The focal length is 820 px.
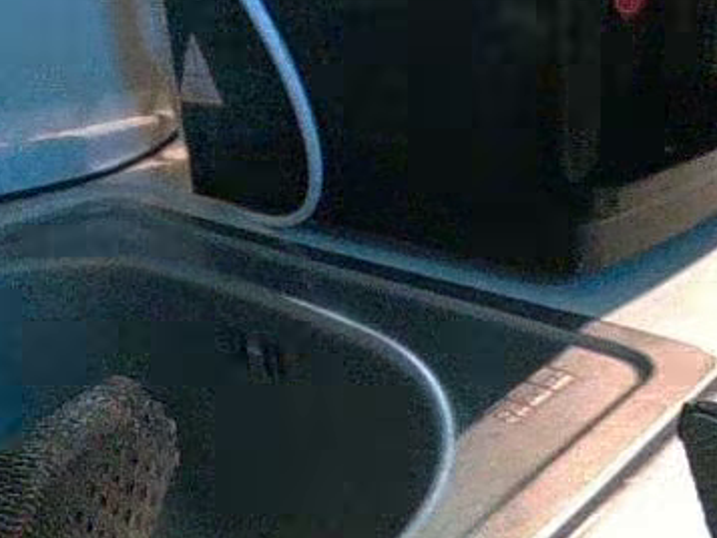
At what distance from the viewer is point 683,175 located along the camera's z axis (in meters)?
0.385

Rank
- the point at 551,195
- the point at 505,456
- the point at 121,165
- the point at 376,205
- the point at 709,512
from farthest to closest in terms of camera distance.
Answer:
1. the point at 121,165
2. the point at 376,205
3. the point at 551,195
4. the point at 505,456
5. the point at 709,512

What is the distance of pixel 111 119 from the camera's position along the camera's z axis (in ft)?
2.027

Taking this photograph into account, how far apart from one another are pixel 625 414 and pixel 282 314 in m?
0.174

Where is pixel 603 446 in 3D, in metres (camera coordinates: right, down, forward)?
(0.078, 0.057, 0.253)

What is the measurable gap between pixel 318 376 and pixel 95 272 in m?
0.166

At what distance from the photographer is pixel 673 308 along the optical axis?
34.8cm

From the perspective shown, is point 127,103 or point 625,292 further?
point 127,103

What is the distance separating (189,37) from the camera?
48.7 centimetres

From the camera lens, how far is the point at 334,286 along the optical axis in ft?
1.295

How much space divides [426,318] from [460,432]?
0.089m

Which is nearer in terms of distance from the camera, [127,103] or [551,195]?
[551,195]

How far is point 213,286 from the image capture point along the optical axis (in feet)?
1.376

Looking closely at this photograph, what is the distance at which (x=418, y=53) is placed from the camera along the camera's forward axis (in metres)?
0.382

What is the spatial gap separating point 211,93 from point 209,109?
0.011 meters

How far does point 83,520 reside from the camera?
76 mm

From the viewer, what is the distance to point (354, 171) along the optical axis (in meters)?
0.434

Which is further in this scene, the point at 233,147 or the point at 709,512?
the point at 233,147

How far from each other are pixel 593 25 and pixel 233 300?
20.7 centimetres

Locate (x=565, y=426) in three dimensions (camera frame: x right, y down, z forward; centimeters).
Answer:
(6.9, 5.3, 26.6)

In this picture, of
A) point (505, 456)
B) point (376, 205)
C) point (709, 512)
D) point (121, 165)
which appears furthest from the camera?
point (121, 165)

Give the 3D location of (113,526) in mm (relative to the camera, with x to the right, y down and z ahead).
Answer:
(-26, 28, 84)

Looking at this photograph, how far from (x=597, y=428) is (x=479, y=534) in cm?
6.9
